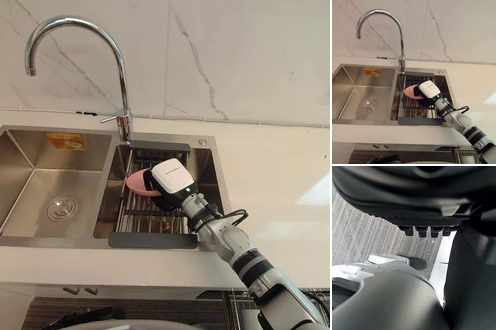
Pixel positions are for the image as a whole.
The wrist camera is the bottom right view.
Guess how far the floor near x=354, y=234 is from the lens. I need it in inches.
about 23.9 inches
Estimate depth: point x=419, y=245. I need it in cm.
about 60.3 centimetres
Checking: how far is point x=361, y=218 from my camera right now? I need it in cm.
about 61.6 centimetres
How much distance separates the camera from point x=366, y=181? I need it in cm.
about 4.8 centimetres
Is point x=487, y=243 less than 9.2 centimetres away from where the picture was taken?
yes
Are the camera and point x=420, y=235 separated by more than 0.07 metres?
yes
